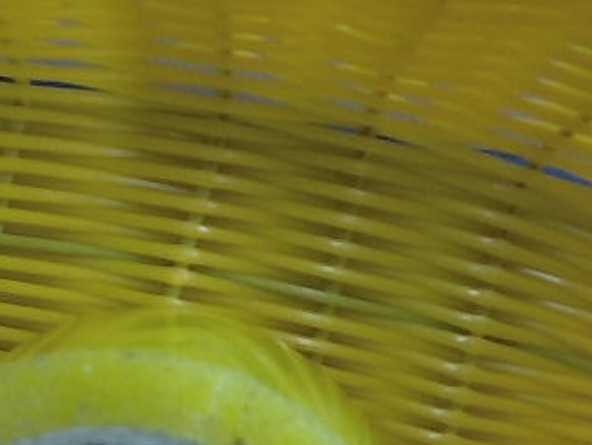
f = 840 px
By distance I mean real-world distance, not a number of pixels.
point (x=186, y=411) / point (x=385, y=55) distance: 8.0 cm.
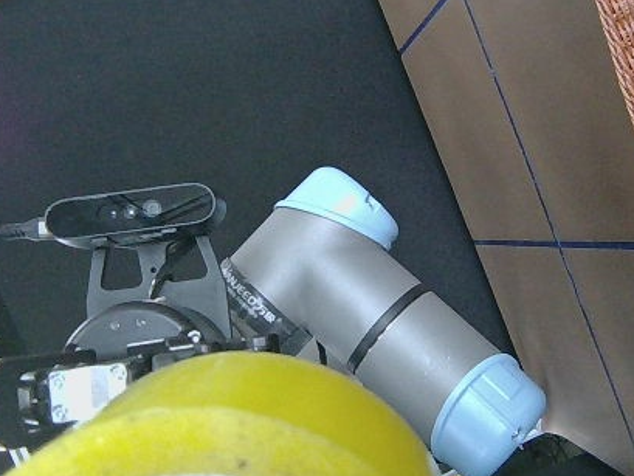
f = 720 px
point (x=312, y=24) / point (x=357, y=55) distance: 10.7 cm.
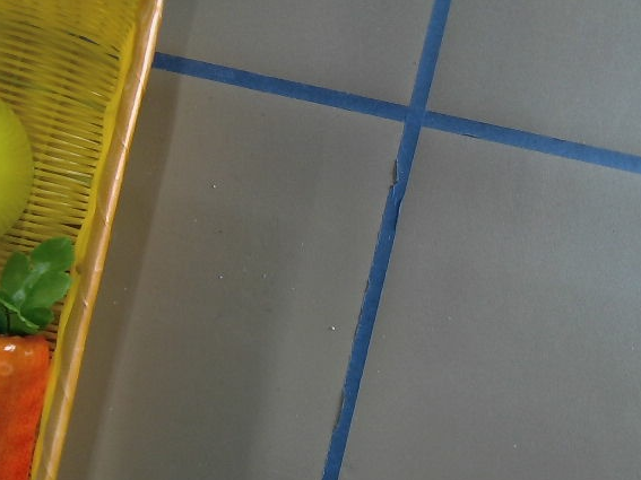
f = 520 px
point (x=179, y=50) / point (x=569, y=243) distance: 27.4 cm.
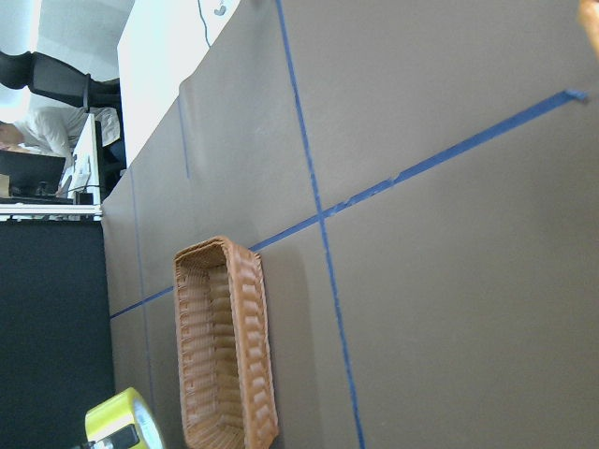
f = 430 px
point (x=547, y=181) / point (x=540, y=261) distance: 6.3 cm.
